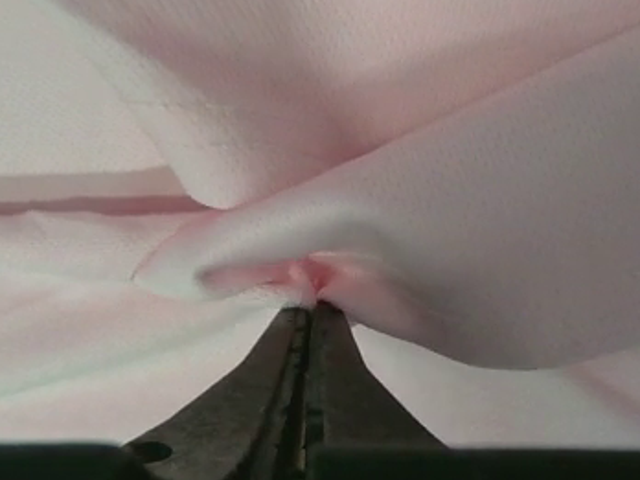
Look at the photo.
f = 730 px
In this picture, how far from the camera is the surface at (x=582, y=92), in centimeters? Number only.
12.6

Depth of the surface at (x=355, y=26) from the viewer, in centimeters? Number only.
13.9

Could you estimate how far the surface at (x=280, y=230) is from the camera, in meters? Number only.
0.144

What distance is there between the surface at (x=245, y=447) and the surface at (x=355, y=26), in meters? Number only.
0.090

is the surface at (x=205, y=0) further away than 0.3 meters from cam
Nope

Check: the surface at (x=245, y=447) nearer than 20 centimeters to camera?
Yep

